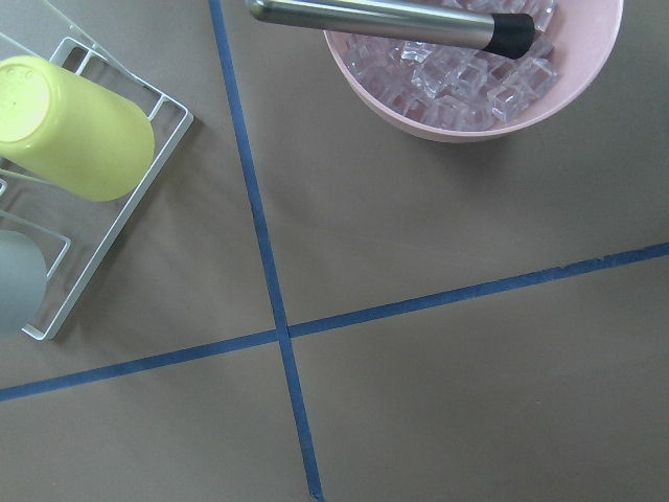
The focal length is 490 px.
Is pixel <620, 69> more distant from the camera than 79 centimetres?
no
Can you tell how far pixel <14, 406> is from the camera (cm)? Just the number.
40.8
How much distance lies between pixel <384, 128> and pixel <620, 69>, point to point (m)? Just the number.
0.204
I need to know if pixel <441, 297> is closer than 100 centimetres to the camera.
yes
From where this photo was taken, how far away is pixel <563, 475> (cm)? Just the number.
38.5
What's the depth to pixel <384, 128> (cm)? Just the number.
41.1
